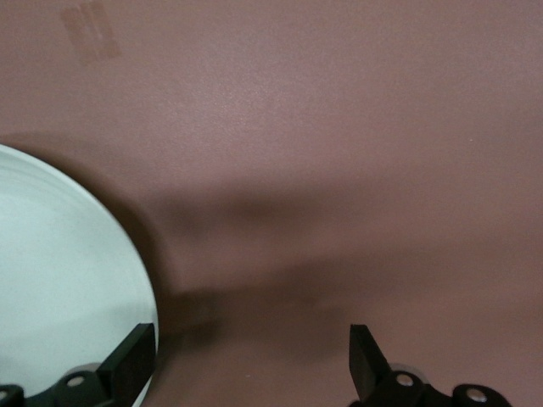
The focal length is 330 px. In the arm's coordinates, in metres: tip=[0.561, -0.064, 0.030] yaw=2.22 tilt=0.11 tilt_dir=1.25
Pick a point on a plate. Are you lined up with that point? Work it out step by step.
Plate: at (76, 290)
Spot straight below the gripper: (253, 298)
Gap right in the image ≈ -0.101 m
Gap up in the image ≈ 0.011 m
Image right, in the arm's axes = (cos(yaw), sin(yaw)) = (cos(2.22), sin(2.22)) = (-0.605, 0.797)
Image up, in the arm's axes = (-sin(yaw), cos(yaw)) = (-0.797, -0.605)
Move = gap right × image right + gap up × image up = -0.101 × (-0.605, 0.797) + 0.011 × (-0.797, -0.605) = (0.052, -0.087) m
Target = tip + move = (0.561, -0.064) + (0.052, -0.087) = (0.613, -0.151) m
Length of the move = √(0.052² + (-0.087)²) = 0.101 m
Lined up (within 0.02 m)? 0.101 ≥ 0.02, so no
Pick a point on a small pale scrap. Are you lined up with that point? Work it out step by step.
Small pale scrap: at (86, 21)
Spot straight below the gripper: (253, 298)
Gap right in the image ≈ -0.083 m
Gap up in the image ≈ 0.157 m
Image right, in the arm's axes = (cos(yaw), sin(yaw)) = (cos(2.22), sin(2.22)) = (-0.605, 0.797)
Image up, in the arm's axes = (-sin(yaw), cos(yaw)) = (-0.797, -0.605)
Move = gap right × image right + gap up × image up = -0.083 × (-0.605, 0.797) + 0.157 × (-0.797, -0.605) = (-0.075, -0.161) m
Target = tip + move = (0.561, -0.064) + (-0.075, -0.161) = (0.486, -0.225) m
Length of the move = √((-0.075)² + (-0.161)²) = 0.178 m
Lined up (within 0.02 m)? 0.178 ≥ 0.02, so no
